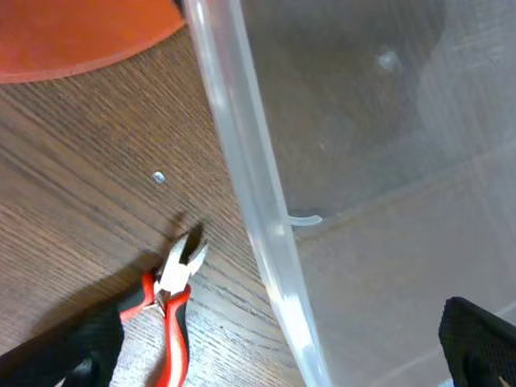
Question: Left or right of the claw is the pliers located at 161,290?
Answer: Left.

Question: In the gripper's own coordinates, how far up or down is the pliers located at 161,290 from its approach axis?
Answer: Down 4.4cm.

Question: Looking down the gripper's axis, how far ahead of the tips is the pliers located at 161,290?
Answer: 6.0cm.

